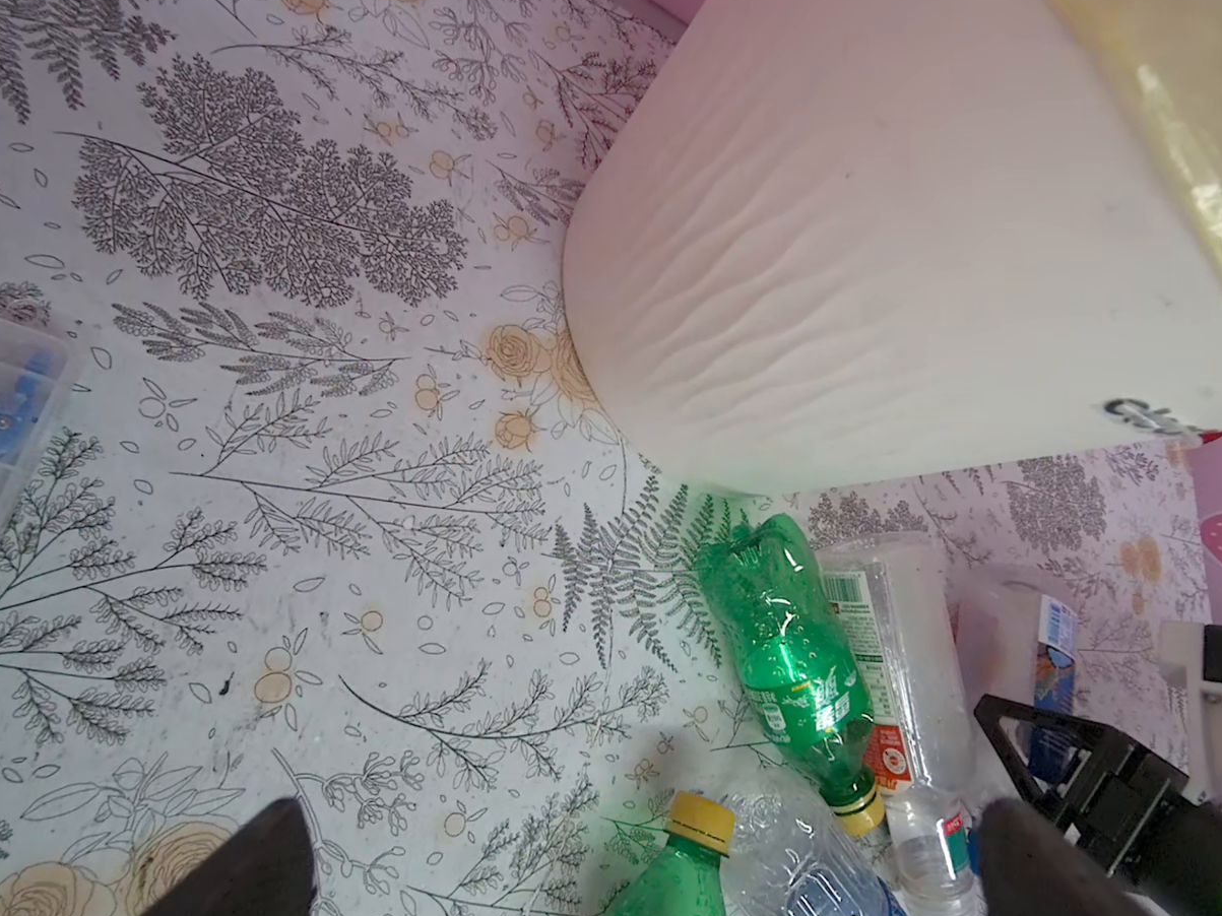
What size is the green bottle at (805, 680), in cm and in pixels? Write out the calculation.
Real size ≈ 16.8 cm
Opposite edges: (737, 529), (874, 829)
Size in pixels = √((874 - 737)² + (829 - 529)²) = 330 px
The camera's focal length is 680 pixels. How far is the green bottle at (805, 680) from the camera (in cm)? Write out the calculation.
Distance = focal length × real size / size in pixels = 680 × 16.8 / 330 = 34.6 cm
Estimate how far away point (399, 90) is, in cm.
35.0
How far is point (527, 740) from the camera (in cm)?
32.0
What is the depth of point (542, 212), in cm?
38.1
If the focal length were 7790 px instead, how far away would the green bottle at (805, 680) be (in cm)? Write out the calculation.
Distance = focal length × real size / size in pixels = 7790 × 16.8 / 330 = 396.6 cm
